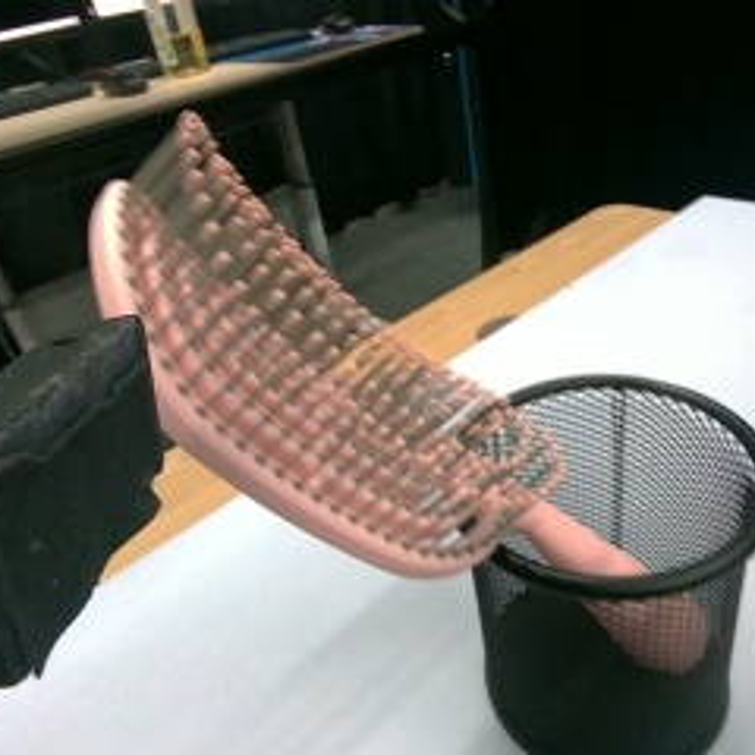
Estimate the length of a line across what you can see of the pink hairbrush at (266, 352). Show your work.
Real span ≈ 11.1 cm
Edges: (99, 201), (488, 553)
Span in pixels = √((488 - 99)² + (553 - 201)²) = 525 px
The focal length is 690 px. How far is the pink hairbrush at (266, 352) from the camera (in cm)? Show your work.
Distance = focal length · real span / span in pixels = 690 · 11.1 / 525 = 14.6 cm
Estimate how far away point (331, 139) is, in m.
2.289
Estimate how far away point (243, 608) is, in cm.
29.8
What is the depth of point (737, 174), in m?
1.252
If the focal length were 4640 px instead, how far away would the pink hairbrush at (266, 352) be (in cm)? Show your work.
Distance = focal length · real span / span in pixels = 4640 · 11.1 / 525 = 98.1 cm
